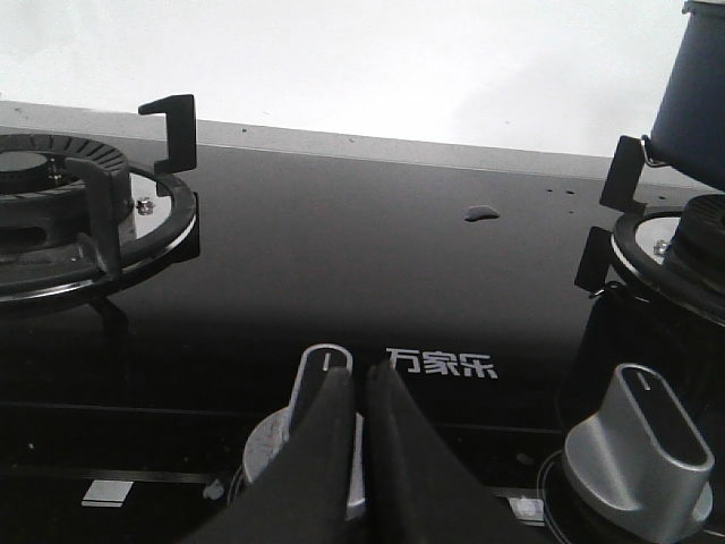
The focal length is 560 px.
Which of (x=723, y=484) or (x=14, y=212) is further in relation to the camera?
(x=14, y=212)

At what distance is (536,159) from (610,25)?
136 mm

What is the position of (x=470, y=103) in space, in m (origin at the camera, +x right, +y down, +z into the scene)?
(0.106, -0.143, 0.551)

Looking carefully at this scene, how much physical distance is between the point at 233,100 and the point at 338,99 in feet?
0.329

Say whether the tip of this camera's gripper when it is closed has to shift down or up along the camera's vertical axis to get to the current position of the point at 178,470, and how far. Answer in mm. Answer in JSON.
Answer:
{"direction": "down", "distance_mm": 37}

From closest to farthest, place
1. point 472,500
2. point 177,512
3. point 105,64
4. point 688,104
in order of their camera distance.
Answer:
point 472,500 < point 177,512 < point 688,104 < point 105,64

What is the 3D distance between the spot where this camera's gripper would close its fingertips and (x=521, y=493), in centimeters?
9.5

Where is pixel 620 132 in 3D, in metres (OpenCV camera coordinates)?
(0.260, -0.119, 0.570)

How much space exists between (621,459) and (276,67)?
458 mm

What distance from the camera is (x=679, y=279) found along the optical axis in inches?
12.16

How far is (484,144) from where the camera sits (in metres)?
0.571

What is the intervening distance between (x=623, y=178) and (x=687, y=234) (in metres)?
0.066

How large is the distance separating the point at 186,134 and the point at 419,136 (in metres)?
0.266

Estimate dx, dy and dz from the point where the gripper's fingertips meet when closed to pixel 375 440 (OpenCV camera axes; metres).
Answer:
(0.002, -0.001, -0.022)

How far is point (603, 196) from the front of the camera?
39.3cm

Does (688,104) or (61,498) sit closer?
(61,498)

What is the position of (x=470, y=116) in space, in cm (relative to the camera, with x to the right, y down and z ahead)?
(10.7, -13.3, 55.7)

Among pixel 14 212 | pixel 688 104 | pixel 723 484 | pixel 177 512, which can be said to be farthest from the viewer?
pixel 688 104

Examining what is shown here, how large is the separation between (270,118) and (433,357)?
375 mm

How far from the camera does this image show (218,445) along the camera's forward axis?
187mm

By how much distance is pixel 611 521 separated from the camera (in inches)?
6.43

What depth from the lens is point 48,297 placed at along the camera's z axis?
24.9cm

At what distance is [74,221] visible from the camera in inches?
10.80

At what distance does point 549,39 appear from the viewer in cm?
52.6

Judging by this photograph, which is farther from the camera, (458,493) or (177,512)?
(177,512)

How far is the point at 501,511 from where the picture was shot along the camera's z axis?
0.068 metres

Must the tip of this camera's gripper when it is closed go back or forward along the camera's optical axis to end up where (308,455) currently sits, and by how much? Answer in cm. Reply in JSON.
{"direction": "back", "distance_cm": 3.6}
